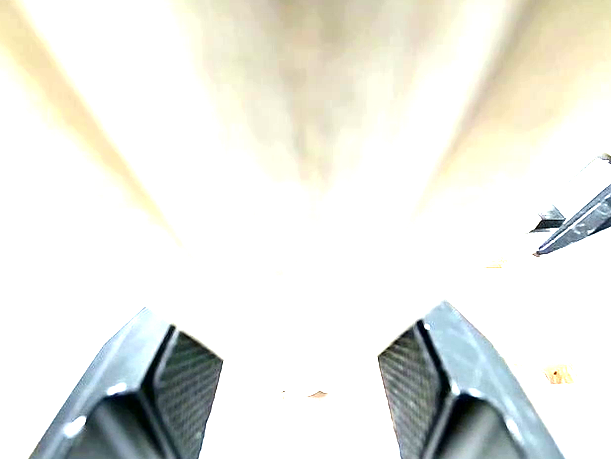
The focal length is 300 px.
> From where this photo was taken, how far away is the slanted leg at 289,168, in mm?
~41 mm
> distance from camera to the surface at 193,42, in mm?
~34 mm
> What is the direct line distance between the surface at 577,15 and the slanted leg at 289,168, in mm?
~36 mm
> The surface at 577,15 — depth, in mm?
~32 mm
